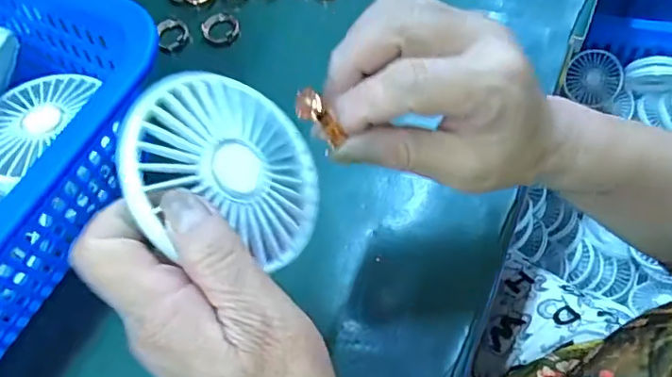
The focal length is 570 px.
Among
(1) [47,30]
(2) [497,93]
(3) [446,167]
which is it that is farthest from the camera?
(1) [47,30]

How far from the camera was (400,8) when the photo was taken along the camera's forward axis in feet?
0.732

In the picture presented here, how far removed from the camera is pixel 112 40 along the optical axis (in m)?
0.329

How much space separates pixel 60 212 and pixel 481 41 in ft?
0.781

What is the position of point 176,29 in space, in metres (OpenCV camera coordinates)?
(-0.124, -0.123, 0.442)

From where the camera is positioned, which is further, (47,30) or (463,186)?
(47,30)

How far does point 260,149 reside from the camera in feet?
0.818

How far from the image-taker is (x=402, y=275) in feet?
1.467

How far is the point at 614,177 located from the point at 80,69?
322 mm

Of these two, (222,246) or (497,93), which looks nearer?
(222,246)

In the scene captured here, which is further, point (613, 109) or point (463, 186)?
point (613, 109)

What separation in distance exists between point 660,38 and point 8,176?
85.4 centimetres

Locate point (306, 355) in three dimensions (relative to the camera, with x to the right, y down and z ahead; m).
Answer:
(-0.010, 0.058, 0.196)

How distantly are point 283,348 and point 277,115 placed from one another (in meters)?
0.114

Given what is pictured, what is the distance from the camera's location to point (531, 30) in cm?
41.7

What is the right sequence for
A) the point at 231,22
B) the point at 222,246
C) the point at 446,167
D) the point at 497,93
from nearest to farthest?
the point at 222,246
the point at 497,93
the point at 446,167
the point at 231,22

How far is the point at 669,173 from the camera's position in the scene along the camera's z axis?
0.291m

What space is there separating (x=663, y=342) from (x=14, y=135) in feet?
1.159

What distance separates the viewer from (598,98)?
86.8cm

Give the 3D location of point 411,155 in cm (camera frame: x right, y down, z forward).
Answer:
(3.1, -1.4, 23.4)

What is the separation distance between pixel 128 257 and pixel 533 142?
0.552 ft

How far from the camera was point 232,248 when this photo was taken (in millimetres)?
197

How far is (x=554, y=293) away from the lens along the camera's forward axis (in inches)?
21.10
